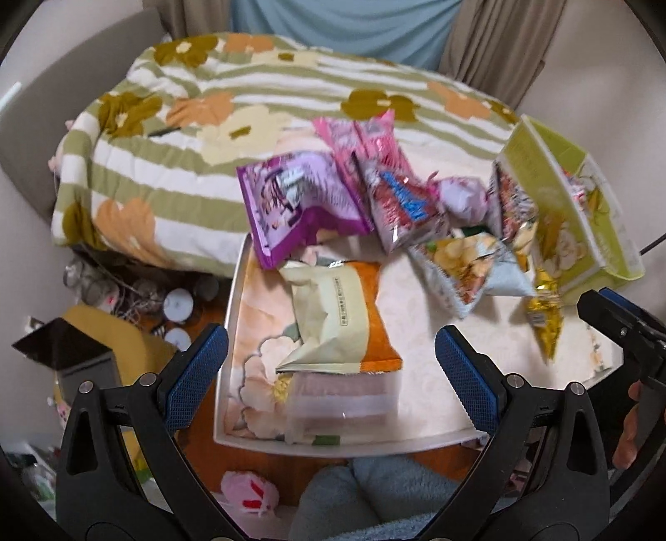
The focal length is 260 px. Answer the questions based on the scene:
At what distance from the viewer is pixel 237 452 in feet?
2.155

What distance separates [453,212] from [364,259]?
12.7cm

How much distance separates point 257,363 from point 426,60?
1695 millimetres

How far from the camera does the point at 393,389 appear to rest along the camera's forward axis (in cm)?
21.4

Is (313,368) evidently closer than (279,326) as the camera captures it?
Yes

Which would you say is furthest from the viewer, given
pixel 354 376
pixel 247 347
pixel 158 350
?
pixel 158 350

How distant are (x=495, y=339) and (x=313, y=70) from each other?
38.87 inches

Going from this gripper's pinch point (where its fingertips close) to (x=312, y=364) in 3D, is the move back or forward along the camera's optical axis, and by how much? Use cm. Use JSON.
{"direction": "forward", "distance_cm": 5.4}

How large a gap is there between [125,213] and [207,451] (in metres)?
0.826

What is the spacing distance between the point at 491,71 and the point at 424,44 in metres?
0.437

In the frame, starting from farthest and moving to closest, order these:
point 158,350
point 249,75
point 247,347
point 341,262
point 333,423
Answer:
point 249,75, point 158,350, point 341,262, point 247,347, point 333,423

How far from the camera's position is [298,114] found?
26.49 inches

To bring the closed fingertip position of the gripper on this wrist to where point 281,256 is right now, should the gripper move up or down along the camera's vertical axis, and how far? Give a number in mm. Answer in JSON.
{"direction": "up", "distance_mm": 34}

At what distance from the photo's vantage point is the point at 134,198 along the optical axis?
492mm

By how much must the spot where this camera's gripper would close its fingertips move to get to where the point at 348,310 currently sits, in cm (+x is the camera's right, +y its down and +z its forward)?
(1.2, 0.6, 5.7)

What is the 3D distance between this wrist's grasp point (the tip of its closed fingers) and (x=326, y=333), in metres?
0.051

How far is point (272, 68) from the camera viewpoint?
752 millimetres

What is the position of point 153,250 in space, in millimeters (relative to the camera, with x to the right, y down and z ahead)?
(-441, -12, 523)

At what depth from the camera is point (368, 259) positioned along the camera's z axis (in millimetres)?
275

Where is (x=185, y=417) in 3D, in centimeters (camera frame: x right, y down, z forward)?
(-5.0, 5.5, 6.4)

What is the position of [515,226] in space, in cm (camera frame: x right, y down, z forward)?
(21.8, -3.5, 24.6)

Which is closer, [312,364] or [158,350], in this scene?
[312,364]

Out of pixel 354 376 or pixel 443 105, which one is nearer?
pixel 354 376

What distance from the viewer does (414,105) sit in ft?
2.479

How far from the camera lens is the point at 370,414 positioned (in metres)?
0.172

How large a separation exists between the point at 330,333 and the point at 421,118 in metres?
0.810

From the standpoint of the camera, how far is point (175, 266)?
0.553 metres
